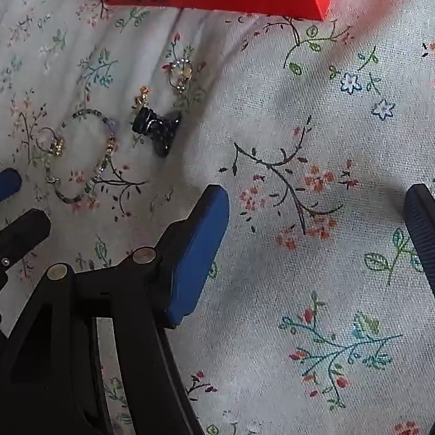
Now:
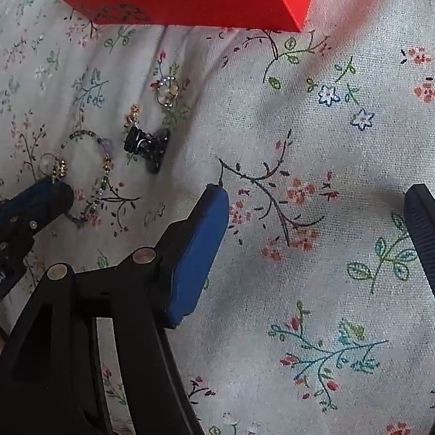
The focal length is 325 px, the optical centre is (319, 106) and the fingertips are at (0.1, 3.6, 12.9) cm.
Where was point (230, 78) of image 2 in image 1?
[249, 62]
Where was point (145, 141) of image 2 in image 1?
[155, 122]
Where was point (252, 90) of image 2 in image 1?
[272, 75]
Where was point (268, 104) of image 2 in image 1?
[288, 90]
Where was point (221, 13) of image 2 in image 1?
out of view
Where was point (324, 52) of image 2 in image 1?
[347, 41]
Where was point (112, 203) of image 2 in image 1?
[114, 186]
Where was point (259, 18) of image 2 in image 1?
[283, 4]
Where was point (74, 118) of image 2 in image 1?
[78, 98]
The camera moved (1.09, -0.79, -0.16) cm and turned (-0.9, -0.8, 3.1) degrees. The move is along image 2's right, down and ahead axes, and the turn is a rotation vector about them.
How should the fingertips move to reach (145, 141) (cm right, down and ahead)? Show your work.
In image 1: (155, 122)
Lens distortion: too large to triangulate
Estimated depth ≈ 14.8 cm
Right of the camera ≈ -8.9 cm
Down from the camera ≈ 1.8 cm
From the fingertips = (right, down, depth) − fingertips = (-8.9, 1.8, 14.8) − (0.1, 3.6, 12.9) = (-9.0, -1.8, 1.9) cm
If I closed now, would that point be between the fingertips? no
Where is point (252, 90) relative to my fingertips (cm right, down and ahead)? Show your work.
In image 1: (272, 75)
Lens distortion: small
With the camera's turn undone = (272, 75) rotated by (0.9, 0.8, -3.1) degrees = (275, 72)
Disparity in x = 275 − 252 = 23 px
Pixels from centre = 275 − 319 = -44 px
Depth = (focal length × move right − pixels from centre × move ahead) / disparity = (325 × 1.09 − (-44) × (-0.16)) / 23 = (354.25 − 7.04) / 23 = 347.21 / 23 = 15.1 cm
Right of the camera = (x − centre x) × depth / focal length = (252 − 319) × 15.1 / 325 = -3.1 cm
Down from the camera = (y − centre y) × depth / focal length = (90 − 106) × 15.1 / 325 = -0.7 cm
From the fingertips = (right, down, depth) − fingertips = (-3.1, -0.7, 15.1) − (0.1, 3.6, 12.9) = (-3.2, -4.3, 2.2) cm
If I closed now, would that point be between the fingertips? no
